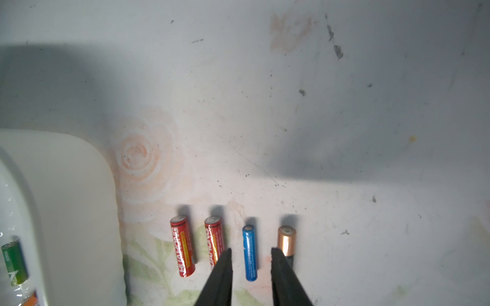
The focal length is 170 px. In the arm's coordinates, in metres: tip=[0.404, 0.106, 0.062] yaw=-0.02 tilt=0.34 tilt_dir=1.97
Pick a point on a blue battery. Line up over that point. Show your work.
Blue battery: at (250, 254)
Going straight down, the gripper lands at: (254, 212)
Gap right in the image ≈ -0.003 m
Gap up in the image ≈ -0.031 m
Image right, in the arm's axes = (cos(yaw), sin(yaw)) = (cos(-0.02), sin(-0.02)) = (1.000, -0.020)
Image up, in the arm's axes = (-sin(yaw), cos(yaw)) = (0.020, 1.000)
Move = gap right · image right + gap up · image up = -0.003 · (1.000, -0.020) + (-0.031) · (0.020, 1.000) = (-0.004, -0.031) m
Goal = tip + move = (0.404, 0.106) + (-0.004, -0.031) = (0.400, 0.075) m
Distance to move = √((-0.004)² + (-0.031)²) = 0.031 m
Already lined up (within 0.02 m)? 0.031 ≥ 0.02, so no
